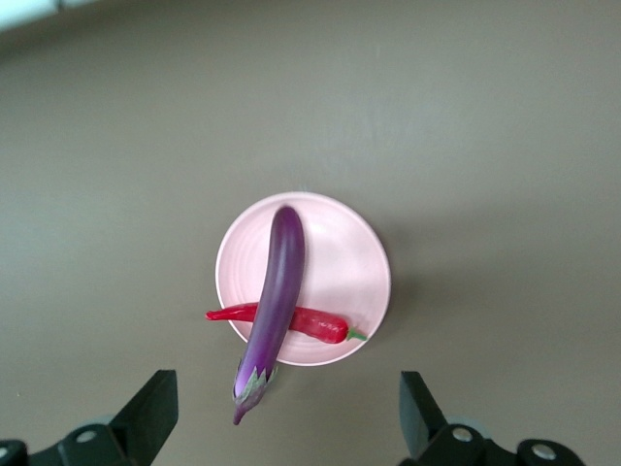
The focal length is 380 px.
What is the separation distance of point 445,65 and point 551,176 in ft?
0.528

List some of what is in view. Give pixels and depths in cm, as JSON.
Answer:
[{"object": "eggplant", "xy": [277, 292], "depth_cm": 43.5}, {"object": "chili", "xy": [320, 323], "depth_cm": 44.1}, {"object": "plate", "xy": [340, 263], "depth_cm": 43.9}]

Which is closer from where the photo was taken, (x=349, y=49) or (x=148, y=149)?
(x=349, y=49)

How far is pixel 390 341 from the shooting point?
0.446m

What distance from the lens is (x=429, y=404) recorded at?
0.398ft

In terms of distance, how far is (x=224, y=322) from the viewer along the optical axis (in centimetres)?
47.9

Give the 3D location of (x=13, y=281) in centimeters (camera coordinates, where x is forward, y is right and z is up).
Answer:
(52.7, -42.5, -6.2)

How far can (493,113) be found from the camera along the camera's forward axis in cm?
39.3

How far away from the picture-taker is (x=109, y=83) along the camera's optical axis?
0.462 meters

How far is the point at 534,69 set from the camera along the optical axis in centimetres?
38.1

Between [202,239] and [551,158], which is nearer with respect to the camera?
[551,158]

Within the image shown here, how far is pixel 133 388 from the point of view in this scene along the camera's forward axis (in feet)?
1.696

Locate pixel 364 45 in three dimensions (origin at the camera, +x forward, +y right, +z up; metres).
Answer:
(0.406, 0.055, 0.208)

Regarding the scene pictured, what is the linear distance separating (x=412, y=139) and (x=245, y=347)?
0.323 metres

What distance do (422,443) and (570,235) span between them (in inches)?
14.69

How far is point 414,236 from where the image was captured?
1.393 ft

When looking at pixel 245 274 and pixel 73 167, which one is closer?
pixel 245 274

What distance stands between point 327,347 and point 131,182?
0.320 metres
